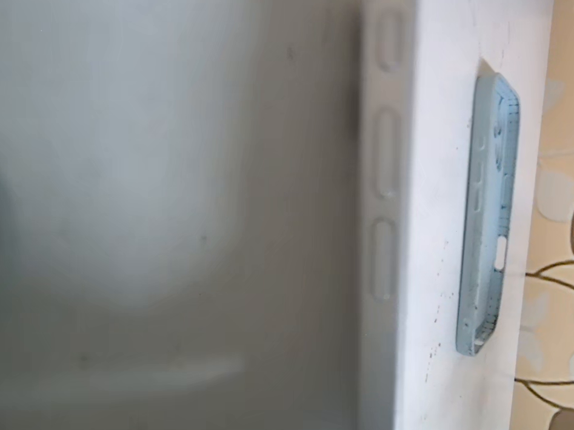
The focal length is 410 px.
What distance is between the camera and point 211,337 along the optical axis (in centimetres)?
7.9

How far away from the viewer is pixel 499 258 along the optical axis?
25.9 centimetres

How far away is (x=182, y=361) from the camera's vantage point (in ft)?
0.24

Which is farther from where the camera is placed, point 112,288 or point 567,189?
point 567,189

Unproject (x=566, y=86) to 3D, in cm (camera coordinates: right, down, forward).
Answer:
(35.5, -15.6, 47.4)

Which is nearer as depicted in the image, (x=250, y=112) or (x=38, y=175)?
(x=38, y=175)

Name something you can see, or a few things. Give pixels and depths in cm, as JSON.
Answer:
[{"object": "empty light-blue phone case", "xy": [488, 208], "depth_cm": 22.0}]

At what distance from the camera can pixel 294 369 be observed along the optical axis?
98 mm

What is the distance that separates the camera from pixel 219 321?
80 mm

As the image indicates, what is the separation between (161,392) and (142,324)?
0.01 m

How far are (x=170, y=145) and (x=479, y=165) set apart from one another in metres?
0.18

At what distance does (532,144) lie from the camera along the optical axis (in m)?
0.39

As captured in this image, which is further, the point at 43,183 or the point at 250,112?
the point at 250,112

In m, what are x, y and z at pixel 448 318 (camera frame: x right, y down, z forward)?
(0.083, 0.050, 0.194)

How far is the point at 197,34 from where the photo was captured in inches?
2.82

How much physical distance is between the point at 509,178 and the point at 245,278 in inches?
9.60

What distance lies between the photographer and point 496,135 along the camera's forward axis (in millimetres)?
216
